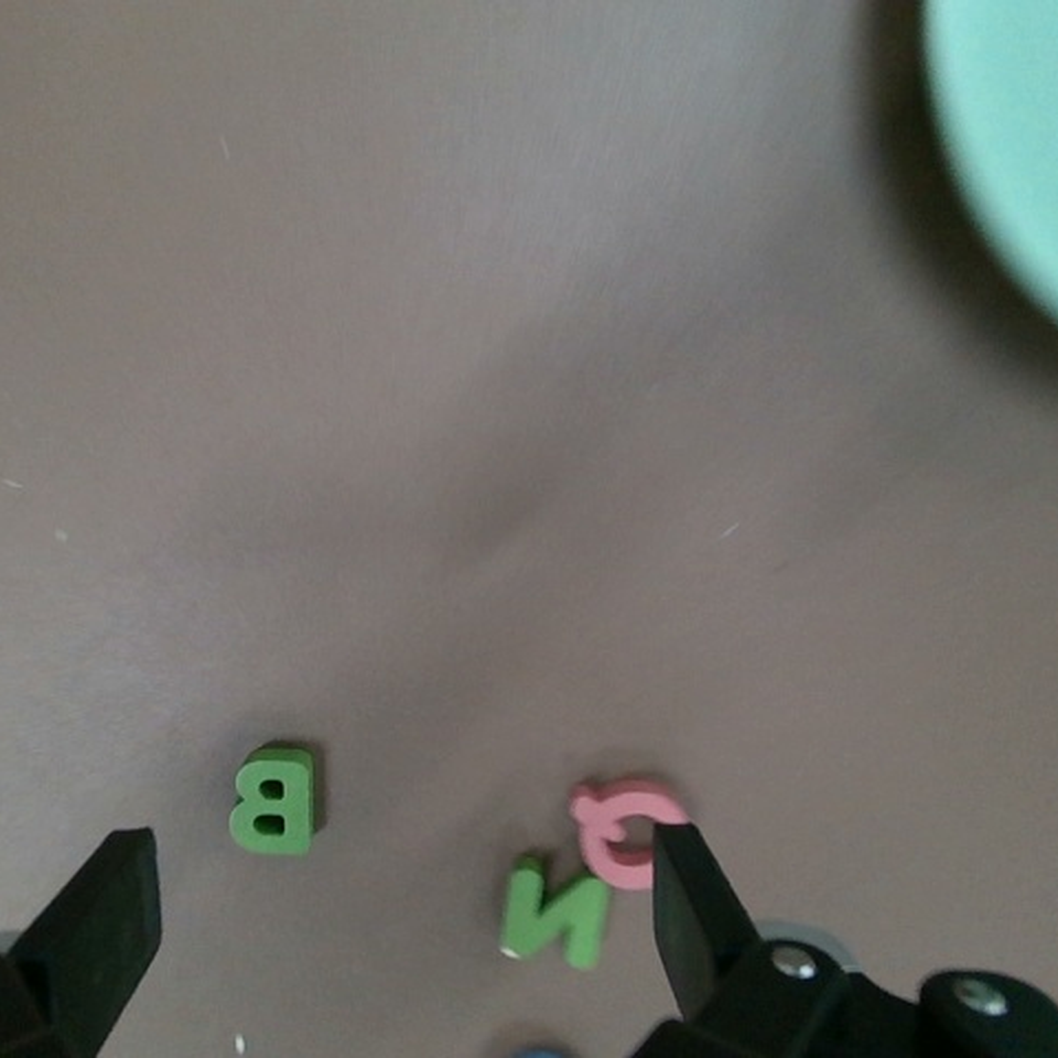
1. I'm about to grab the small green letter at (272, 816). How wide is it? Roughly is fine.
about 1 inch
